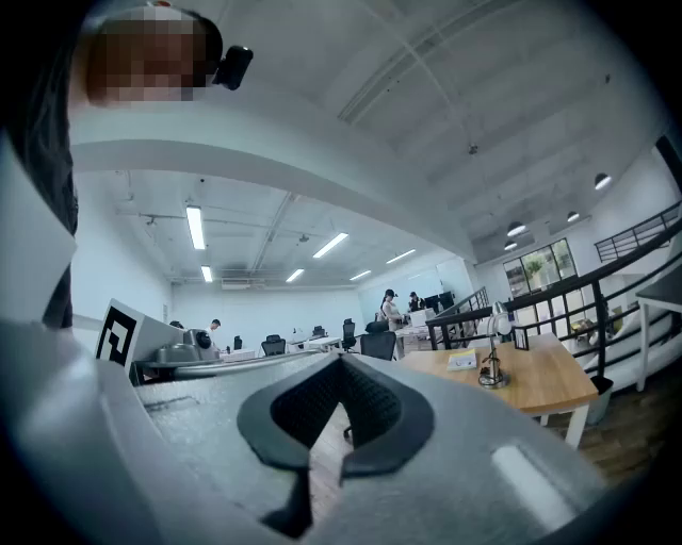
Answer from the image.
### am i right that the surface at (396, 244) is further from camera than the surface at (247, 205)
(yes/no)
Yes.

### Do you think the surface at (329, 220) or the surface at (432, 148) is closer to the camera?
The surface at (432, 148).

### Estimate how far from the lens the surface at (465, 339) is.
About 1.21 m.

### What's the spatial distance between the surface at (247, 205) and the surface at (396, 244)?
About 5.09 m.

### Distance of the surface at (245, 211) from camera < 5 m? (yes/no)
Yes.

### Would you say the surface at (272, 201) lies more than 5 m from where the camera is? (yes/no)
No.

